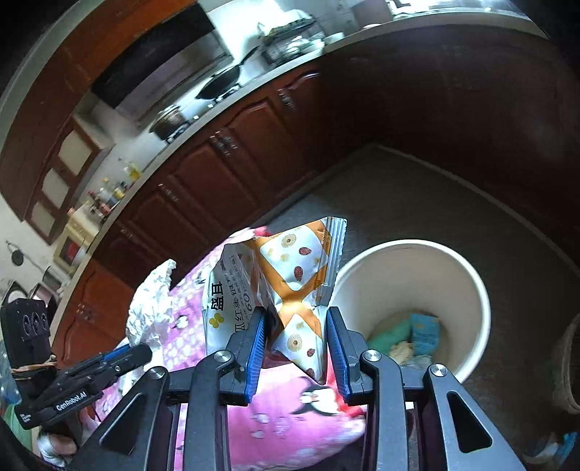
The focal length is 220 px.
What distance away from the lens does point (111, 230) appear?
1082mm

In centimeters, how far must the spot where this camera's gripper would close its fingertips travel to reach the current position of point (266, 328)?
2.5

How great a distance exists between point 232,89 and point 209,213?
2.743 ft

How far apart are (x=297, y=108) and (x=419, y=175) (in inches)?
30.54

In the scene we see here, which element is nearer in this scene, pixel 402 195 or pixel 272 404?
pixel 272 404

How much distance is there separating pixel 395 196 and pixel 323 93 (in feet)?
2.439

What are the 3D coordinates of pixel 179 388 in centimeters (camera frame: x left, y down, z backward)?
(4.0, 4.6, -6.2)

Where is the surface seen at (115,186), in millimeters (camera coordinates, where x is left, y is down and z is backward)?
(1357, -548, -1262)

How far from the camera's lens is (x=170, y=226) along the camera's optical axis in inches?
48.75

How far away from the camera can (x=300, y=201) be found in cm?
146.3

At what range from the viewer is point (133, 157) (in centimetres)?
130.3

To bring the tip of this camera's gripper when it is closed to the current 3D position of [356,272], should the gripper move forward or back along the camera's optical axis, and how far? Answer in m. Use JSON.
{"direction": "forward", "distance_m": 0.257}

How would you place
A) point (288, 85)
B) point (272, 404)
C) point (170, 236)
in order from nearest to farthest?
point (272, 404)
point (288, 85)
point (170, 236)

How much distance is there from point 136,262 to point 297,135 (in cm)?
133.0

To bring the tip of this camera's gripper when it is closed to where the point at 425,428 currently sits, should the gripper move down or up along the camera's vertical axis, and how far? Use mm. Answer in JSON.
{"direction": "down", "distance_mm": 20}

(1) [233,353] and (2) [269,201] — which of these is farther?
(2) [269,201]

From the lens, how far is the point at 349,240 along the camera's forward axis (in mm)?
1056

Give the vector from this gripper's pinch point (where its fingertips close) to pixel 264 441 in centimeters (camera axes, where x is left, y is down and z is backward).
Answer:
(2.6, 12.6, -1.9)

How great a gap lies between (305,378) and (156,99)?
187.2 cm

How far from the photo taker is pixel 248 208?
136.9 centimetres

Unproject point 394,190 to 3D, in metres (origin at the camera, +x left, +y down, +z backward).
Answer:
(-0.539, -0.360, -1.064)

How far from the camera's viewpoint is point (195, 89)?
3.931 feet

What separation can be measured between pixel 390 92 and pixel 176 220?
139.3cm

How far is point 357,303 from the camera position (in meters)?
0.426

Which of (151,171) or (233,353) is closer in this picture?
(233,353)

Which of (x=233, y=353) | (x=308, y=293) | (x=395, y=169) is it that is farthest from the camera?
(x=395, y=169)

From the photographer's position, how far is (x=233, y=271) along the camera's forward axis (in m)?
0.140
